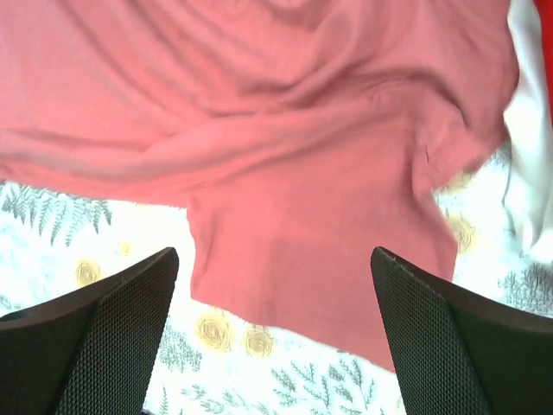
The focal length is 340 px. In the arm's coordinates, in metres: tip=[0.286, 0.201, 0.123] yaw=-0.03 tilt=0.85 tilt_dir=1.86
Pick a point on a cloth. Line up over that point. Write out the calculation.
Cloth: at (281, 118)
Where the gripper would land: (326, 226)
Gap right in the image ≈ -0.029 m
Gap up in the image ≈ 0.077 m
Image right, in the arm's axes = (cos(yaw), sin(yaw)) = (cos(-0.03), sin(-0.03)) = (1.000, -0.030)
Image up, in the arm's axes = (-sin(yaw), cos(yaw)) = (0.030, 1.000)
Move = gap right × image right + gap up × image up = -0.029 × (1.000, -0.030) + 0.077 × (0.030, 1.000) = (-0.027, 0.078) m
Goal = tip + move = (0.286, 0.201) + (-0.027, 0.078) = (0.259, 0.279) m
Length of the move = √((-0.027)² + 0.078²) = 0.083 m
Lined up to begin with (within 0.02 m)? 0.083 ≥ 0.02, so no
